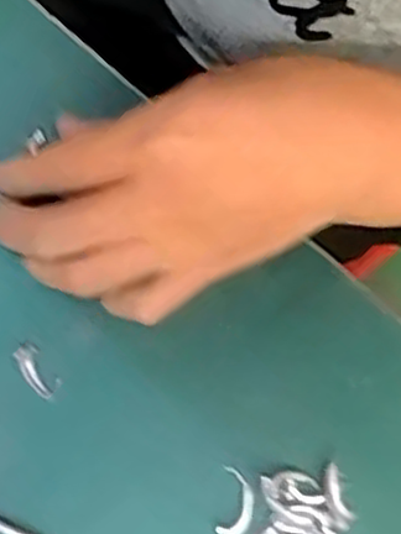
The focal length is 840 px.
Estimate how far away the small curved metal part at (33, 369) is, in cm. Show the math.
Edge pixels: (18, 347), (53, 399)
Physical span ≈ 2.2 cm
Span in the image = √((53 - 18)² + (399 - 347)²) = 63 px
Distance from the camera = focal length · physical span / span in the image = 840 · 2.2 / 63 = 29.3 cm
